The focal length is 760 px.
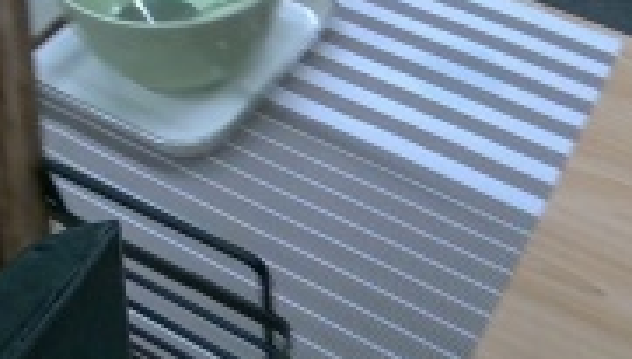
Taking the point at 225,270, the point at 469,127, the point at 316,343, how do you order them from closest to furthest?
the point at 316,343, the point at 225,270, the point at 469,127

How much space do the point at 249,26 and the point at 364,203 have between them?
10.0cm

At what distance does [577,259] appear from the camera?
0.344 meters

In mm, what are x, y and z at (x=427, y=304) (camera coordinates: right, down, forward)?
(49, 55, 328)

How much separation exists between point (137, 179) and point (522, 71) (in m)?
0.216

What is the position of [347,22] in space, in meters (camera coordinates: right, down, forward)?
(0.019, -0.091, 0.446)

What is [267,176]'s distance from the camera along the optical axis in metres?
0.372

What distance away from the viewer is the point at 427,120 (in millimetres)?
398

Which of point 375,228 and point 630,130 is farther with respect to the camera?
point 630,130

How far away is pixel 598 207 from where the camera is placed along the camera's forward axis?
1.192 feet

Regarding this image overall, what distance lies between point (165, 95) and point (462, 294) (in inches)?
7.25

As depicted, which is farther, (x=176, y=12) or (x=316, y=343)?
(x=176, y=12)

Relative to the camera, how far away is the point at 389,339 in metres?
0.317

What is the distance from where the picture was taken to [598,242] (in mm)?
350

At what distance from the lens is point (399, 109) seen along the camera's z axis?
402mm

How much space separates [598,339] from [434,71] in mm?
174

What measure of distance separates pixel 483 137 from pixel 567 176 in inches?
1.82

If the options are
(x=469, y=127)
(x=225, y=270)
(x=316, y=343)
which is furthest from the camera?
(x=469, y=127)

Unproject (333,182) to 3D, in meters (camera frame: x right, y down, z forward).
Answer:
(0.009, 0.002, 0.371)

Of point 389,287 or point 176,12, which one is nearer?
point 389,287

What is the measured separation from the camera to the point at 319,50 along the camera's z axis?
43.0 centimetres

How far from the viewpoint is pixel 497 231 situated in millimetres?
353

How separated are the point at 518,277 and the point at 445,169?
0.069 metres
